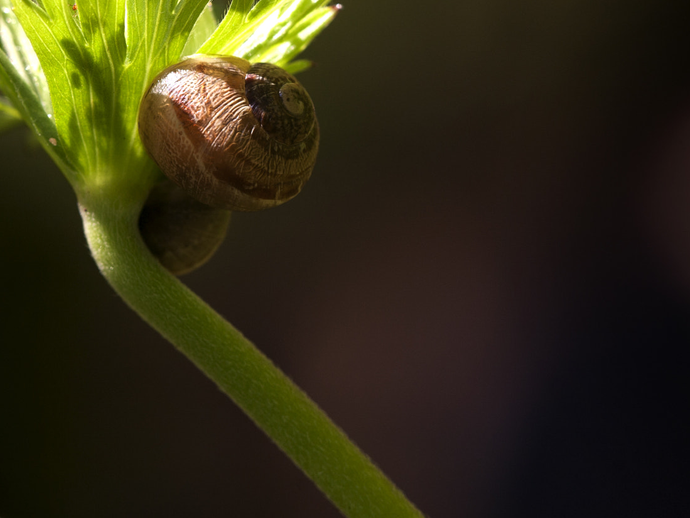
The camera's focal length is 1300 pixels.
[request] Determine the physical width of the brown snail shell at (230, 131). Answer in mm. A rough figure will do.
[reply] 11
